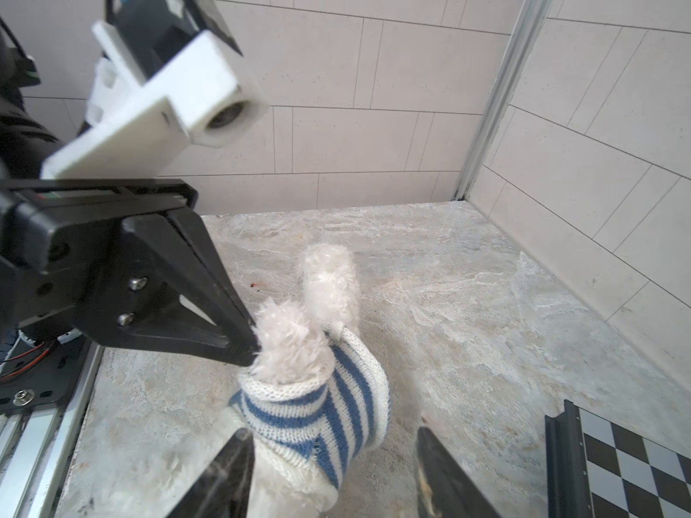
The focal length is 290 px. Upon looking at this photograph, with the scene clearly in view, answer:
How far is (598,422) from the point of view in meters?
0.311

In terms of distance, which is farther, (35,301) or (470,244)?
(470,244)

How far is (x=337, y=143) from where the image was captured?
2.097ft

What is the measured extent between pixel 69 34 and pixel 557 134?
81.4 cm

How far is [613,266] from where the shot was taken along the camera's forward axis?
1.653ft

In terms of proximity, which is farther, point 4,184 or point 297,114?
point 297,114

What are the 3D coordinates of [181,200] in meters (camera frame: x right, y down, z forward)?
(-0.097, -0.032, 0.167)

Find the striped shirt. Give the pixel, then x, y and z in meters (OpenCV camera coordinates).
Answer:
(331, 404), at (-0.009, 0.084, 0.174)

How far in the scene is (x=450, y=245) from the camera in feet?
1.934

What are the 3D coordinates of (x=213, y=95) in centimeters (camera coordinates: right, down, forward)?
(-4.7, -5.4, 10.4)

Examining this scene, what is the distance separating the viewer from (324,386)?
0.157m

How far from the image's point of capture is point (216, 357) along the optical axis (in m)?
0.140

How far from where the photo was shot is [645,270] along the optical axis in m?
0.467

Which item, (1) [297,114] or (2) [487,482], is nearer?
(2) [487,482]

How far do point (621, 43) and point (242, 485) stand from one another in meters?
0.703

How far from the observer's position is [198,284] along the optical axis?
0.419 ft

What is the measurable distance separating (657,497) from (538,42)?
2.221ft

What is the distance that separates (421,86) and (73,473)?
755 millimetres
